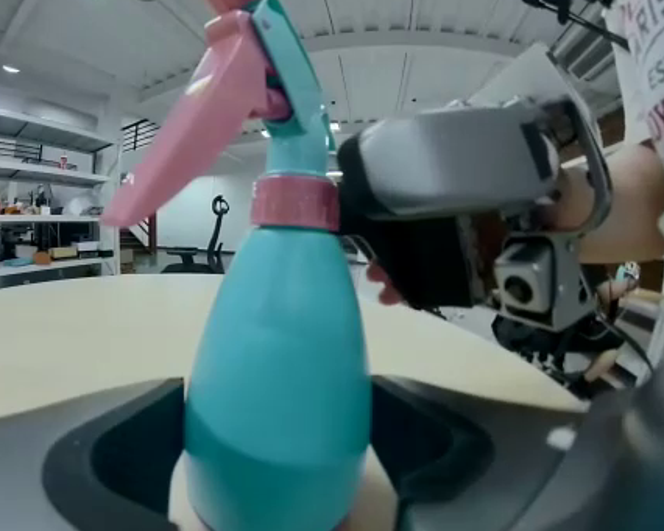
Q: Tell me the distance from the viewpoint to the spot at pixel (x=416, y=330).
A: 38.0 cm
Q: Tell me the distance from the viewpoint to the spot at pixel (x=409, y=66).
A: 231.2 cm
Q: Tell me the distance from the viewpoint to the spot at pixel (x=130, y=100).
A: 196.6 cm
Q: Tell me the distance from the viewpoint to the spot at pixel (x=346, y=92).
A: 291.4 cm
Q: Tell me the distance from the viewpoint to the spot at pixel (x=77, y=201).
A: 134.5 cm
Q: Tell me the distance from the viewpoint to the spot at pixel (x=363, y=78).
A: 258.5 cm
